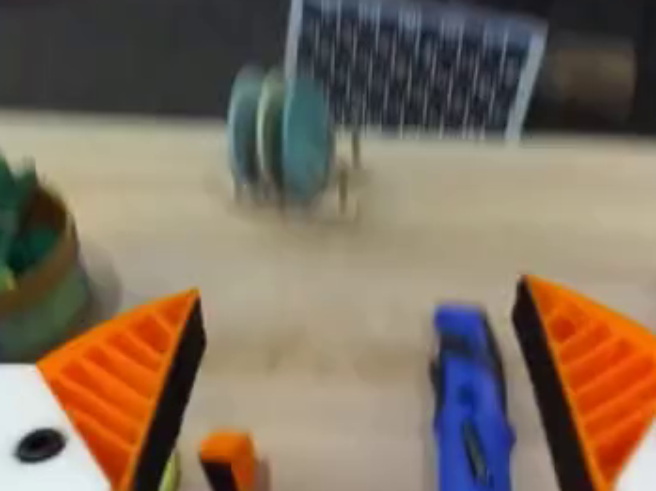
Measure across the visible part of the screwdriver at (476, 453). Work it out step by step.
Physical size ≈ 4.9 cm
Endpoints: (437, 456), (511, 452)
Size in the image = √((511 - 437)² + (456 - 452)²) = 74 px
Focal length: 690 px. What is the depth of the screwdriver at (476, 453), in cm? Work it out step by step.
Distance = focal length × physical size / size in the image = 690 × 4.9 / 74 = 45.7 cm
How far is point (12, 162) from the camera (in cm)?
71.2
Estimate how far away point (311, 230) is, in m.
0.640
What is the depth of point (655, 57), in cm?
252.4
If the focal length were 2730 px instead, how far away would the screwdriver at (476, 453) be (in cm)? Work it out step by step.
Distance = focal length × physical size / size in the image = 2730 × 4.9 / 74 = 180.8 cm
